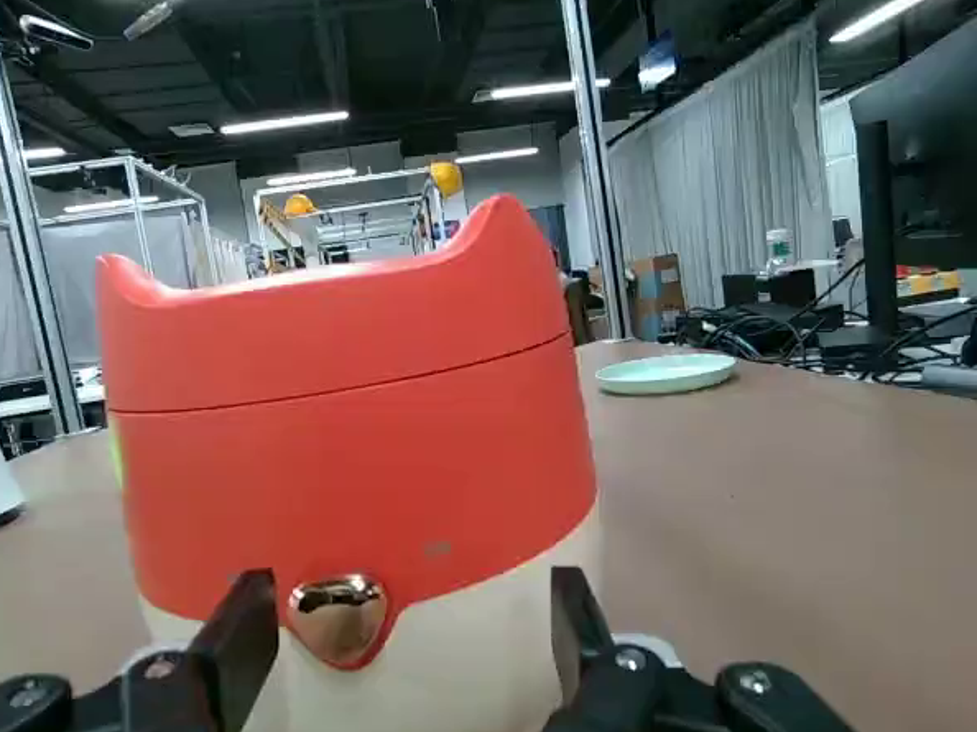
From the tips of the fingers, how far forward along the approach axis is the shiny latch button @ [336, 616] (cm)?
That'd be 0.9 centimeters.

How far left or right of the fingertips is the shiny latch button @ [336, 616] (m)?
Roughly 0.022 meters to the left for the shiny latch button @ [336, 616].

